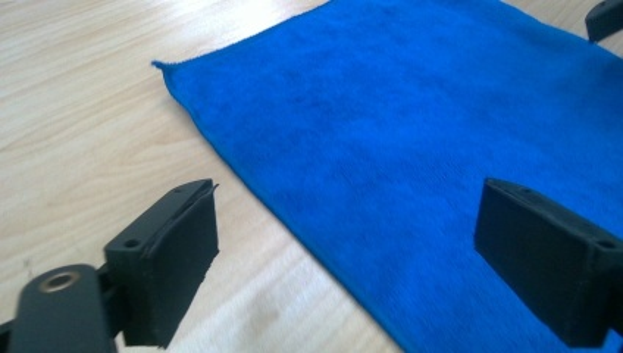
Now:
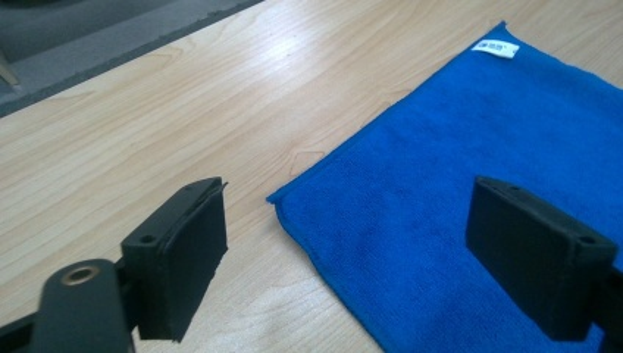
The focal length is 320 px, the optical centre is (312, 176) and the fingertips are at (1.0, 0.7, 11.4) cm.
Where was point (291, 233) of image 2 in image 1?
[180, 100]
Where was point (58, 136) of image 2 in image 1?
out of view
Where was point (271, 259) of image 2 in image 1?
[157, 122]
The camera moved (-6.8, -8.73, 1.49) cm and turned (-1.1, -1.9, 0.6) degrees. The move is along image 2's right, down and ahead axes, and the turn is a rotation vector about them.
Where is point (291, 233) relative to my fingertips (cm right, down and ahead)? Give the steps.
In image 1: (180, 100)
Lens distortion: small
Corrected for the turn = (180, 100) rotated by (1.1, 1.9, -0.6) degrees = (191, 96)
Disparity in y = 96 - 233 = -137 px
Pixels from centre = 96 - 176 = -80 px
Depth = (focal length · move down - pixels from centre · move ahead) / disparity = (320 · (-8.73) - (-80) · 1.49) / (-137) = (-2793.6 - (-119.2)) / (-137) = -2674.4 / (-137) = 19.5 cm
Right of the camera = (x - centre x) · depth / focal length = (291 - 312) · 19.5 / 320 = -1.3 cm
Down from the camera = (y - centre y) · depth / focal length = (233 - 176) · 19.5 / 320 = 3.5 cm
Offset = (right, down, depth) - fingertips = (-1.3, 3.5, 19.5) - (1.0, 0.7, 11.4) = (-2.3, 2.8, 8.1) cm
Between the fingers? no
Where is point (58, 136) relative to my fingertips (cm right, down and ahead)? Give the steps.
In image 1: out of view, so can't triangulate
Depth by eye ≈ 23.5 cm
Right of the camera ≈ -18.9 cm
Down from the camera ≈ -3.0 cm
Offset = (right, down, depth) - fingertips = (-18.9, -3.0, 23.5) - (1.0, 0.7, 11.4) = (-19.9, -3.7, 12.1) cm
Between the fingers? no
